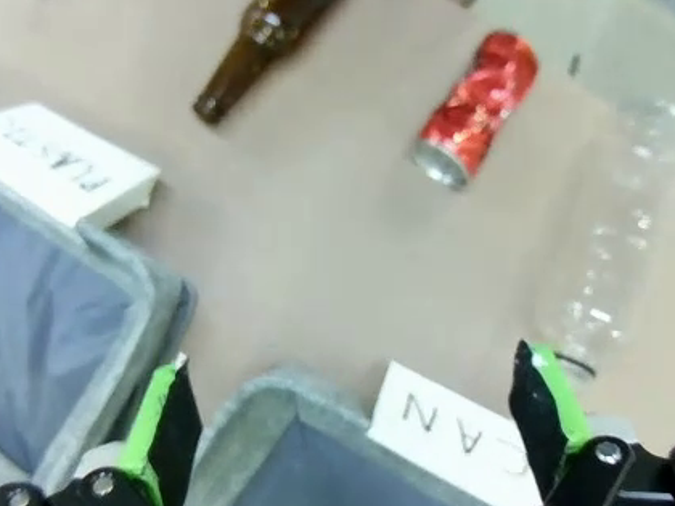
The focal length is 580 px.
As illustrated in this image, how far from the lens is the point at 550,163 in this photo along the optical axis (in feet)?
1.511

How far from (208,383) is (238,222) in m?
0.120

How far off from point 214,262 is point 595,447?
1.174 feet

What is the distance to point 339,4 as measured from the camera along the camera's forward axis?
47.2 centimetres

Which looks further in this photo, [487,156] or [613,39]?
[613,39]

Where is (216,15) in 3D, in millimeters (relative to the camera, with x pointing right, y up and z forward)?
(-103, 202, 462)

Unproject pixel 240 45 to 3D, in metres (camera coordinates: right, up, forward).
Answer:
(-0.073, 0.155, 0.417)

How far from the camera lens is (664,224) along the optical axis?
17.98 inches

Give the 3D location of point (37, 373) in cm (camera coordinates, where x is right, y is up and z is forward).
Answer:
(-22.3, -9.2, 39.3)

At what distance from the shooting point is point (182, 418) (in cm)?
13.0

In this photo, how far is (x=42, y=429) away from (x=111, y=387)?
0.432 ft

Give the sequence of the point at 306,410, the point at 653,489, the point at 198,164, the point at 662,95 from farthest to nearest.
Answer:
the point at 662,95
the point at 198,164
the point at 306,410
the point at 653,489

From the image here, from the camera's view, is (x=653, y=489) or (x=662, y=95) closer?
(x=653, y=489)

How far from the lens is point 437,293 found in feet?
1.419

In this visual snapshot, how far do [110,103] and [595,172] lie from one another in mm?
408

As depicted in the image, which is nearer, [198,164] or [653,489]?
[653,489]

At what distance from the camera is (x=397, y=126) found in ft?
1.493

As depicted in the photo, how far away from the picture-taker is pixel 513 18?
4.737ft

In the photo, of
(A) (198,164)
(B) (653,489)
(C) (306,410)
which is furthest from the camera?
(A) (198,164)

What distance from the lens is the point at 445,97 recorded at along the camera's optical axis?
18.23 inches

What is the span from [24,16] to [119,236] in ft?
0.777

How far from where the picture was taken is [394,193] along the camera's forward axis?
1.457 feet

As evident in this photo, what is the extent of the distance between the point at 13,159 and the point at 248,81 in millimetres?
181
